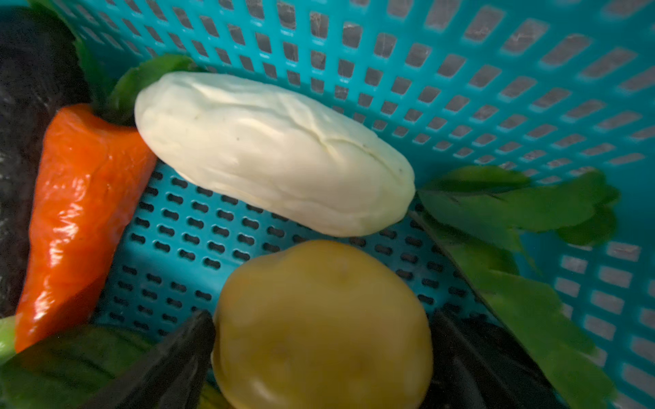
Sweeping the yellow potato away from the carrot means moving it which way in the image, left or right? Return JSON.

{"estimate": "right"}

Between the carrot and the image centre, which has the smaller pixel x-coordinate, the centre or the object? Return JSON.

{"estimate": "the object"}

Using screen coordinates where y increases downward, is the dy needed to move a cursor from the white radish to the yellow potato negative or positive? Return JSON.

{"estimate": "positive"}

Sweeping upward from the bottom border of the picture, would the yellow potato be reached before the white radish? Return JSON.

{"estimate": "yes"}

